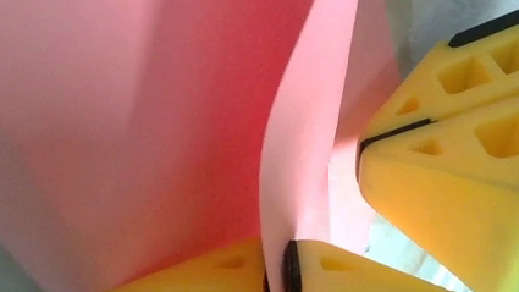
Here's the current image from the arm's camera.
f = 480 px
the plane seen at column 143, row 58 left/right of gripper - left
camera-to-plane seen at column 143, row 58 distance - 2.7 in
Gripper-view vertical move to the plane seen at column 143, row 58 - up
